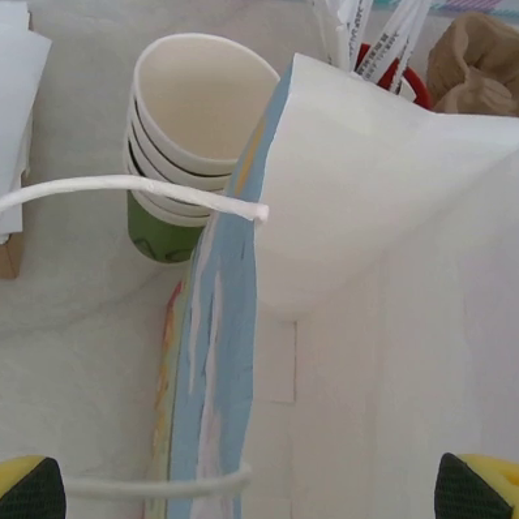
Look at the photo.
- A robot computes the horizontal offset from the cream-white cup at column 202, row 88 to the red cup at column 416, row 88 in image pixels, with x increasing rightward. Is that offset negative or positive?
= positive
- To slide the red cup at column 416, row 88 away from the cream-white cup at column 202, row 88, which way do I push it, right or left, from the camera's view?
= right
